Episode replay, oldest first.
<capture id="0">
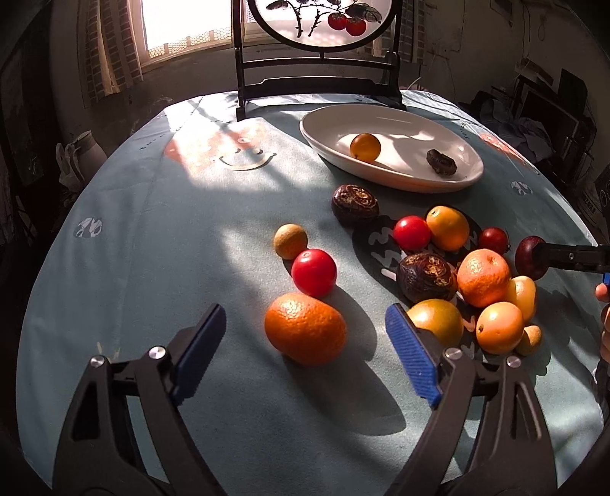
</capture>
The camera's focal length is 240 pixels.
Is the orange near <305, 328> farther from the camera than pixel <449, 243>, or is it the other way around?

Pixel <449, 243>, it's more distant.

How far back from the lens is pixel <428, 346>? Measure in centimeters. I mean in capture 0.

I'd estimate 7.4 cm.

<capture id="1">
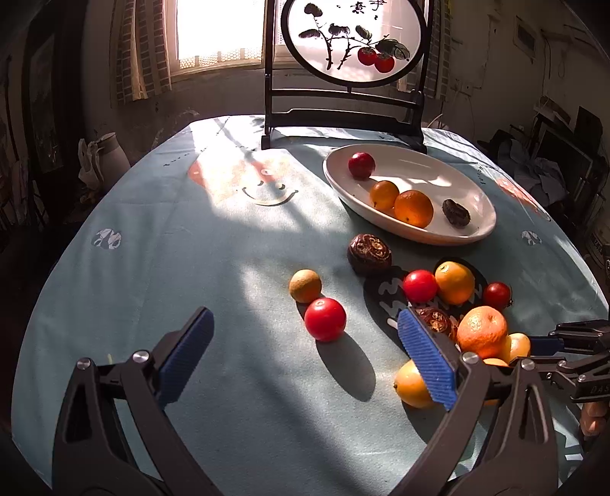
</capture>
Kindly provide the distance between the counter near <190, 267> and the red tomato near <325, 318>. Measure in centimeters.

Around 13.2 cm, point to point.

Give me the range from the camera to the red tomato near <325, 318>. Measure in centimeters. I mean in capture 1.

Estimated at 14.9 cm.

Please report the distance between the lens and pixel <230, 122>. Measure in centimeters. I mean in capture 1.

Around 55.6 cm.

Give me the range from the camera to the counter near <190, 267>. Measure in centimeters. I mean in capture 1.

I'd say 19.8 cm.

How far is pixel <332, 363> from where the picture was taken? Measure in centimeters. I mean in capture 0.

Pixel <332, 363> sits about 12.6 cm away.

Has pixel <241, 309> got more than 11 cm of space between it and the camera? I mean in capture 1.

Yes

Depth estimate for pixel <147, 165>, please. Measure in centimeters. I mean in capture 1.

33.6 cm from the camera.

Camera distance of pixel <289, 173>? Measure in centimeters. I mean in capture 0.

Roughly 25.5 cm.

